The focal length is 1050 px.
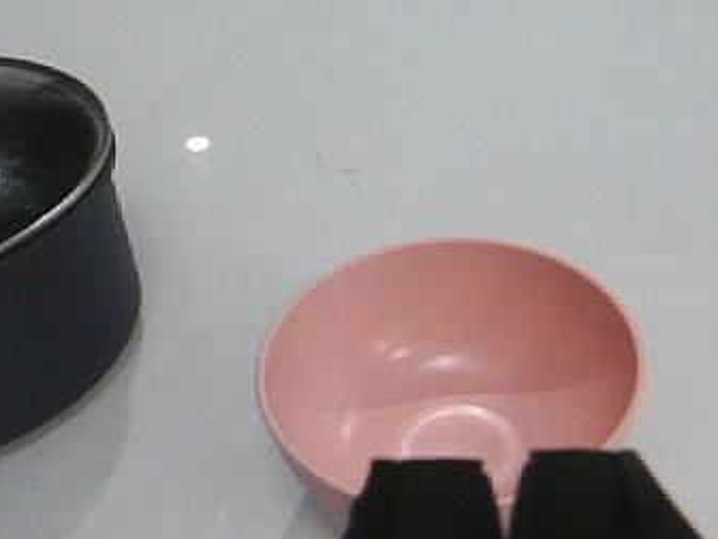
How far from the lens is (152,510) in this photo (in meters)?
0.398

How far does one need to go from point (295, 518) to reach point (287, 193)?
212mm

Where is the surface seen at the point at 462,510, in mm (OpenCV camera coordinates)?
(10, 23, 101)

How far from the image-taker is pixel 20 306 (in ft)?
1.287

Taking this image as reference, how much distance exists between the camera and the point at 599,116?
59.5 centimetres

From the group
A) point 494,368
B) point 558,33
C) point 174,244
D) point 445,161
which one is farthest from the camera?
point 558,33

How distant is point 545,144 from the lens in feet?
1.885

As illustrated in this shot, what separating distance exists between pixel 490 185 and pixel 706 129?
13.3 centimetres

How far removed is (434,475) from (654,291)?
384mm

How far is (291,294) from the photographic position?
49.0 centimetres

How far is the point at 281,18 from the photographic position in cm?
72.6

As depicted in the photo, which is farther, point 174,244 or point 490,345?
point 174,244

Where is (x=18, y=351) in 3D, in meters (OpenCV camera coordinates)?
(-0.122, 0.030, 0.402)

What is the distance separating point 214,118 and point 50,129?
0.625ft

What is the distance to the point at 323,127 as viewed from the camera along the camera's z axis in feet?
1.990

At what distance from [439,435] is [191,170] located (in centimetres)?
24.8

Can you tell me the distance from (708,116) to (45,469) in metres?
0.394

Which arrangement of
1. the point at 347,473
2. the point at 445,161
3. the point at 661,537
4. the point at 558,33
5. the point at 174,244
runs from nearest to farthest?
the point at 661,537 < the point at 347,473 < the point at 174,244 < the point at 445,161 < the point at 558,33

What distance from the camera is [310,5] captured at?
0.738m

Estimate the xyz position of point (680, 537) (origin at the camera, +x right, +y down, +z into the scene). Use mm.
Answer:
(29, 24, 93)

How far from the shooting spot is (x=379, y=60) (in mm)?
666

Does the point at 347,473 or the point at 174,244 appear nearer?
the point at 347,473

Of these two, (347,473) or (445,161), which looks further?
(445,161)
